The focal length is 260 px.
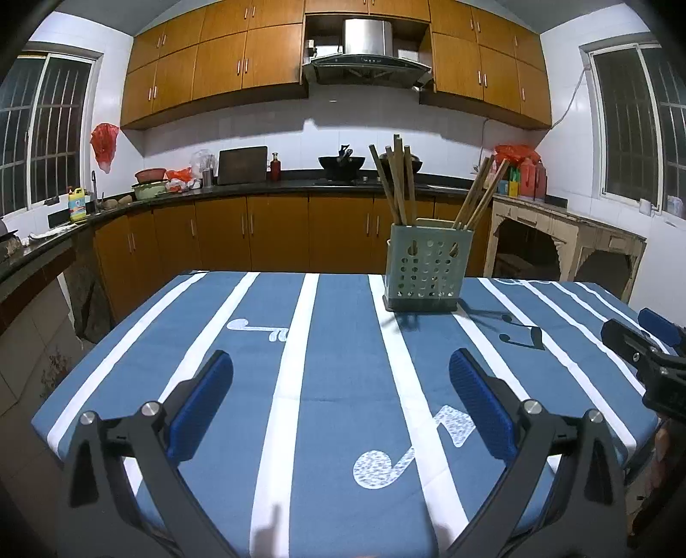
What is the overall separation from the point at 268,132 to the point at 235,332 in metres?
1.956

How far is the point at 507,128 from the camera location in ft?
5.680

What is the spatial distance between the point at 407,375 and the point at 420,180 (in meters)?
1.976

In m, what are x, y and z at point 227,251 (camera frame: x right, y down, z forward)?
(-0.745, -0.184, 1.590)

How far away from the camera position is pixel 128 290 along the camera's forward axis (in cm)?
126.7

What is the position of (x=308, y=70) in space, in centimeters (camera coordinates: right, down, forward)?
(-22.9, -142.0, 136.1)

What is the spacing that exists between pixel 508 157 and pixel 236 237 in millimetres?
2175

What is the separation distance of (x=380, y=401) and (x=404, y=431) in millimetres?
45

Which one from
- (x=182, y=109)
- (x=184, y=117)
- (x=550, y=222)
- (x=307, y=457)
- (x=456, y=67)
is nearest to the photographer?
(x=307, y=457)

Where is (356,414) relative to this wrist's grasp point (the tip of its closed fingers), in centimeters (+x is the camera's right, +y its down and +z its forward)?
(1.4, 9.7, 10.4)

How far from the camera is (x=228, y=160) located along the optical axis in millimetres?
1825

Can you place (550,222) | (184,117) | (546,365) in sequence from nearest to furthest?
(546,365) → (550,222) → (184,117)

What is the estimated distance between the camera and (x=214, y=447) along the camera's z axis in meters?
0.181

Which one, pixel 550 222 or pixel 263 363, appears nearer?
pixel 263 363

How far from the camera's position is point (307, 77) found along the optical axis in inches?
58.73

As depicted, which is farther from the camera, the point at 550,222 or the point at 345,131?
the point at 345,131

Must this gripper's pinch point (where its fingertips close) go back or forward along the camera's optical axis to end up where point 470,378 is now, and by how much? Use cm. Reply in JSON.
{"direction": "back", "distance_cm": 3.8}

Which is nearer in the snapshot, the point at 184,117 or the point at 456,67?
the point at 456,67

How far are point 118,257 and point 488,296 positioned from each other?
178.7 centimetres

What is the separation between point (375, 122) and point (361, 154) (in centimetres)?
28.9

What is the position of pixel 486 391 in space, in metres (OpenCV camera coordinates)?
(0.053, 0.041, 0.080)

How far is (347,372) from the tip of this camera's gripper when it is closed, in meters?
0.175

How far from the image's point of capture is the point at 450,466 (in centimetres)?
17.1

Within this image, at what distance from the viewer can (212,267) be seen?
5.361 ft

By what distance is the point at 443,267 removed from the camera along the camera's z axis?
0.394m

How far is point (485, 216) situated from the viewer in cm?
149.9

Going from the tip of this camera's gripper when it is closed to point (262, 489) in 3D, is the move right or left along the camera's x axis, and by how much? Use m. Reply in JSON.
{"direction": "left", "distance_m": 0.063}
